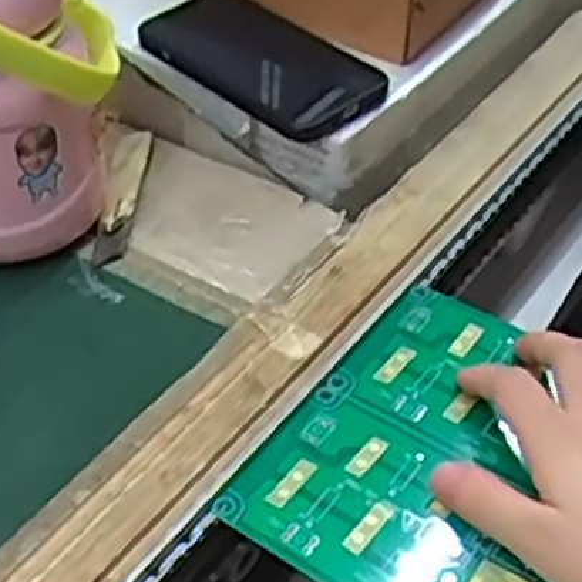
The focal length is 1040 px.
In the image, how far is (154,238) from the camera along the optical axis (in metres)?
0.55

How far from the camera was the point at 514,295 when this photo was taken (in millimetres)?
814

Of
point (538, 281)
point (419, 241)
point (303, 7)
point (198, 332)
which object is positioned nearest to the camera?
point (198, 332)

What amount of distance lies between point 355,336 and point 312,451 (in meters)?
0.07

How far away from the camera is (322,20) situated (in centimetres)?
61.0

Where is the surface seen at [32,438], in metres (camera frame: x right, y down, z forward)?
(-0.112, 0.064, 0.447)

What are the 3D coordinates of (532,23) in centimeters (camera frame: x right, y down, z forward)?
(18.6, -20.6, 80.3)

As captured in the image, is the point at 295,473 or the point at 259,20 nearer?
the point at 295,473

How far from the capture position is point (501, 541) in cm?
41.0

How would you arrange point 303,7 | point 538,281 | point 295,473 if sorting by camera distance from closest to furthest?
point 295,473
point 303,7
point 538,281

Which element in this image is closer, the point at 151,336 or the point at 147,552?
the point at 147,552

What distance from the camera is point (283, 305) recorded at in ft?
1.65

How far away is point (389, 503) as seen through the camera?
0.43 meters

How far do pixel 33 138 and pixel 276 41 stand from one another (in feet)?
0.62

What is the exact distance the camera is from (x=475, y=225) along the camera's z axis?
0.56 metres

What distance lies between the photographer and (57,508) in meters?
0.41

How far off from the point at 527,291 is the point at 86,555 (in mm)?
475

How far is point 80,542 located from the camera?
1.339 feet

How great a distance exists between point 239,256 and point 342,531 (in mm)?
160

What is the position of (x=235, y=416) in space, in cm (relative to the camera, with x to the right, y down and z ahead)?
(-2.4, 5.5, 45.6)

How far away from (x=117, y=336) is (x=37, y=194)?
81 mm

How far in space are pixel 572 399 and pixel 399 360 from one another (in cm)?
8.7

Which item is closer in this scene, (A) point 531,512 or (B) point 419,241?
(A) point 531,512
